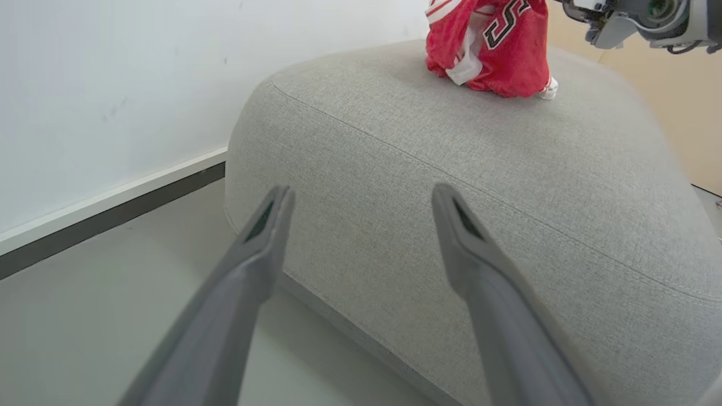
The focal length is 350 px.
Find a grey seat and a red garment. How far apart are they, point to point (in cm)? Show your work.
Grey seat: at (361, 130), depth ≈ 35.1 cm
Red garment: at (486, 41), depth ≈ 37.5 cm
Gap across the image ≈ 16.8 cm
Depth gap = 37.5 - 35.1 = 2.4 cm
Total distance = √(gap across the image² + depth gap²) = √(16.8² + 2.4²) = 17.0 cm
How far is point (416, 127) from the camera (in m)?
0.350
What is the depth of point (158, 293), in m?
0.490
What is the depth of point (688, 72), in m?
1.188
